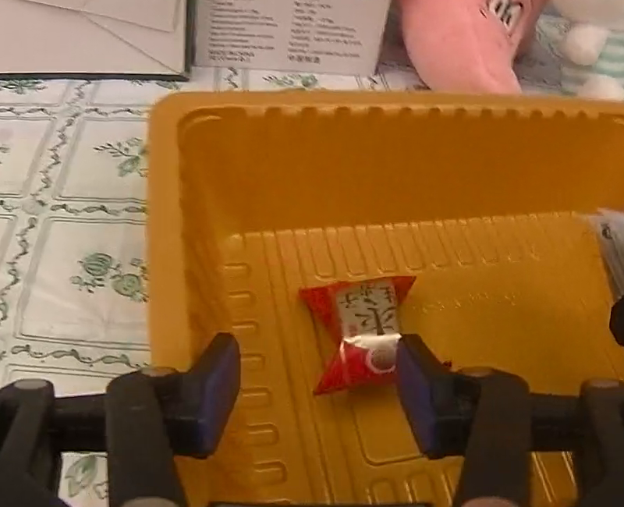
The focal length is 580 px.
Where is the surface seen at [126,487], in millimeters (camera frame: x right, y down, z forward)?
(-24, 30, 68)

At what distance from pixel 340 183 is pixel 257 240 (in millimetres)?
48

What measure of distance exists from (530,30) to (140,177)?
1.033ft

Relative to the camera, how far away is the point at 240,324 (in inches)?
9.85

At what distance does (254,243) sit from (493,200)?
0.427ft

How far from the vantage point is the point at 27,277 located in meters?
0.250

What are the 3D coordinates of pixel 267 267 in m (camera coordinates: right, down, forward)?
(-0.021, 0.006, 0.273)

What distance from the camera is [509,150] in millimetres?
286

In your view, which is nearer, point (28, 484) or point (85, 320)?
point (28, 484)

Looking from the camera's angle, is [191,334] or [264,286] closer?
[191,334]

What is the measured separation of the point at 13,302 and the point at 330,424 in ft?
0.489

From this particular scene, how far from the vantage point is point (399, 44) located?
41.7cm

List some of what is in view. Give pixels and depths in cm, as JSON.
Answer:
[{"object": "red-wrapped snack", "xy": [364, 333], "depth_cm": 22.0}, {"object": "orange plastic tray", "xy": [259, 134], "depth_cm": 25.2}]

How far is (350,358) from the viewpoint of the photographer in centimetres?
21.7

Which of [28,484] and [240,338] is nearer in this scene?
[28,484]

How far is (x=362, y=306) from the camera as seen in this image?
0.228 m

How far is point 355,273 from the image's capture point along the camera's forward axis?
27.6 centimetres

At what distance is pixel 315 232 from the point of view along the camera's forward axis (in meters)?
0.289
